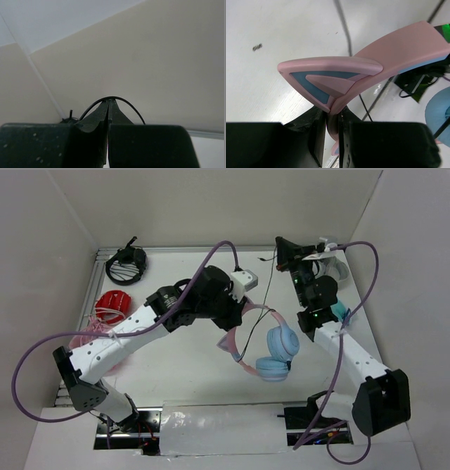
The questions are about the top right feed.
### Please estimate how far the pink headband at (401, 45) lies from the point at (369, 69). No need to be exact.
0.02 metres.

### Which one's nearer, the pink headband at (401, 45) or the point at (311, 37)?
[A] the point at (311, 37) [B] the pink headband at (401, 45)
B

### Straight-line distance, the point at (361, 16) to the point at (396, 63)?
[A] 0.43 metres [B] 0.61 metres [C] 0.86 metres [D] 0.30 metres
A

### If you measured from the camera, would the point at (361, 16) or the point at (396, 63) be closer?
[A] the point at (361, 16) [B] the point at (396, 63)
B

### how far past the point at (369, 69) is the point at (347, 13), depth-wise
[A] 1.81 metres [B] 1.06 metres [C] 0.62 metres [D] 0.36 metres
D

